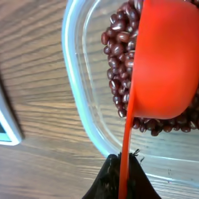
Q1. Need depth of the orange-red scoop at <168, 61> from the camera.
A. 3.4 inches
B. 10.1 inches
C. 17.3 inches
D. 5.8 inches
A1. A. 3.4 inches

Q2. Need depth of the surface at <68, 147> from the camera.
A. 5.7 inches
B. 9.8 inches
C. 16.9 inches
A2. B. 9.8 inches

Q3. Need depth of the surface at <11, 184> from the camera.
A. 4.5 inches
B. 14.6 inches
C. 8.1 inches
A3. B. 14.6 inches

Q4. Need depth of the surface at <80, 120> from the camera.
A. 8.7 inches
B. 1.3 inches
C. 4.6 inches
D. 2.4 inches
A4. A. 8.7 inches

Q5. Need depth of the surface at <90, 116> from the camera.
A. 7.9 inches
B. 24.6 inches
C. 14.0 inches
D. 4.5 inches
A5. D. 4.5 inches

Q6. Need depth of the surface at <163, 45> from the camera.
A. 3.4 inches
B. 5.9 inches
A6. A. 3.4 inches

